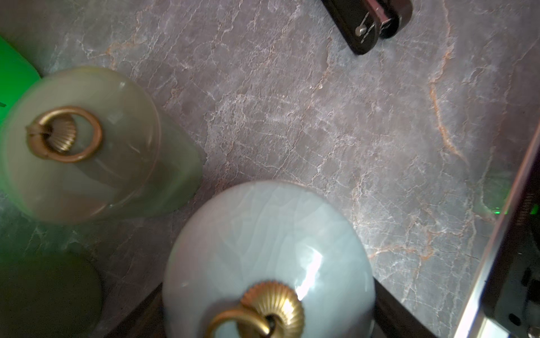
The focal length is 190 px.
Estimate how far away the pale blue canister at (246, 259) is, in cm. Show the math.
Actual size ≈ 7.6 cm
Opposite edges: (168, 259), (368, 259)
Apparent size = 368 - 168 = 200 px
Distance from the camera = focal length · actual size / apparent size = 190 · 7.6 / 200 = 7.2 cm
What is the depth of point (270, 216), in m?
0.07
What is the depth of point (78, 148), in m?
0.09
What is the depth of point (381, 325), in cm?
6.9
